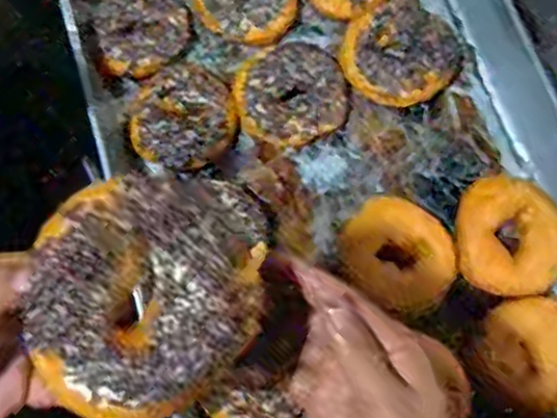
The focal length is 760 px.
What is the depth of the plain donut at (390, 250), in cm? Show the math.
Endpoints: (347, 221), (448, 293)
Physical size ≈ 10.9 cm
Apparent size = √((448 - 347)² + (293 - 221)²) = 124 px
Depth = focal length · physical size / apparent size = 760 · 10.9 / 124 = 66.8 cm
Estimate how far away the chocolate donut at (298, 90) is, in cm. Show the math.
Endpoints: (232, 95), (349, 95)
Physical size ≈ 10.9 cm
Apparent size = 349 - 232 = 117 px
Depth = focal length · physical size / apparent size = 760 · 10.9 / 117 = 70.8 cm
